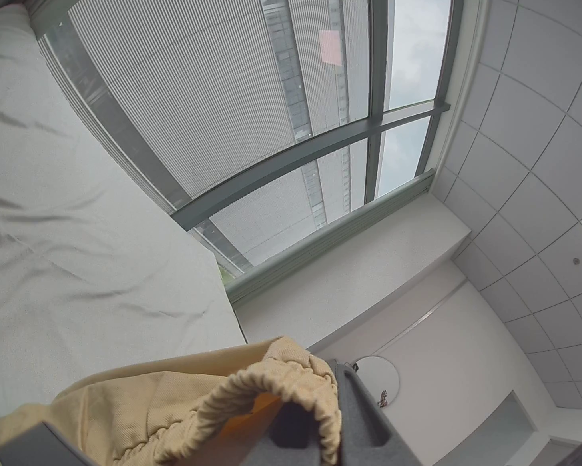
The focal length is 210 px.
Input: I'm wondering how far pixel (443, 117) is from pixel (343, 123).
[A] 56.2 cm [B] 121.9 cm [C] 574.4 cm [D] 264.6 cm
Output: [B] 121.9 cm
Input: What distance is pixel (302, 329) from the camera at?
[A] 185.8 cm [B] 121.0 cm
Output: [A] 185.8 cm
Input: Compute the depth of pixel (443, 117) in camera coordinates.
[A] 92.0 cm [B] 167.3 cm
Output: [B] 167.3 cm
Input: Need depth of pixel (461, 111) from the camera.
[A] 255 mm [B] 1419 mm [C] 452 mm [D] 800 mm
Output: [B] 1419 mm
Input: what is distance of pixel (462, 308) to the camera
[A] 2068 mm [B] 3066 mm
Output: [A] 2068 mm
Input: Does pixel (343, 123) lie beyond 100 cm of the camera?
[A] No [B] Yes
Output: [B] Yes
